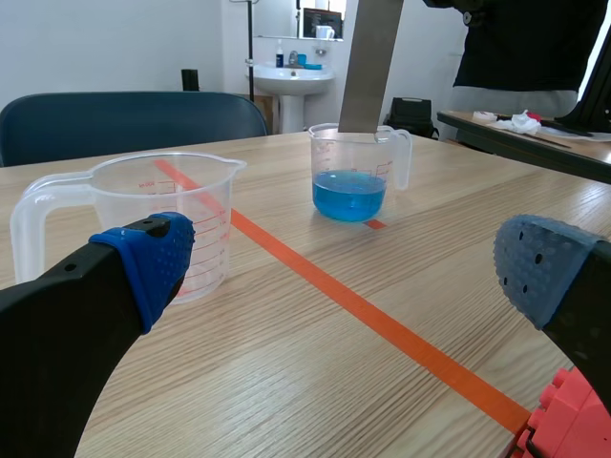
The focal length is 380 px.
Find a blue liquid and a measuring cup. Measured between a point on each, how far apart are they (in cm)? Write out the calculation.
Blue liquid: at (347, 196), depth ~ 37.7 cm
Measuring cup: at (353, 164), depth ~ 35.8 cm
Difference across the image ~ 2.8 cm
Depth difference = 37.7 - 35.8 = 1.9 cm
Total distance = sqrt(difference across the image**2 + depth difference**2) = sqrt(2.8**2 + 1.9**2) = 3.4 cm
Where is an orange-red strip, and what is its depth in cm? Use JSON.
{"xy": [482, 395], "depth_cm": 20.5}
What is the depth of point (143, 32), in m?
2.22
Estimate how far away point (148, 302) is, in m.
0.09
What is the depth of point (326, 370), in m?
0.21
